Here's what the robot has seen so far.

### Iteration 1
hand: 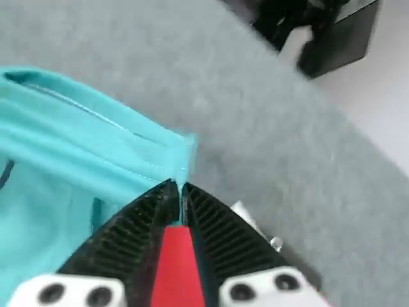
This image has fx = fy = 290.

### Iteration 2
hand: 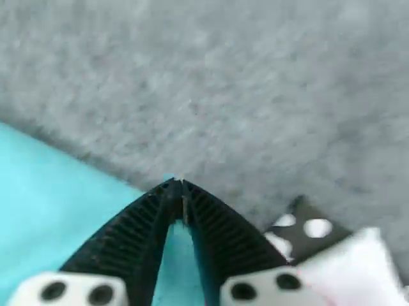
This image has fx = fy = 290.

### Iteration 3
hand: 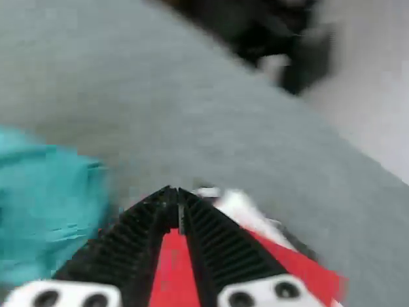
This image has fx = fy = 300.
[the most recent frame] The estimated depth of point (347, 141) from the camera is 16.5 inches.
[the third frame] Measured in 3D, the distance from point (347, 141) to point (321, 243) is 5.9 inches.
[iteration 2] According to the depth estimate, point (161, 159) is 5.3 inches from the camera.
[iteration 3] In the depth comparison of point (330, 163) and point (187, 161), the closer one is point (187, 161).
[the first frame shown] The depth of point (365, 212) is 13.3 inches.
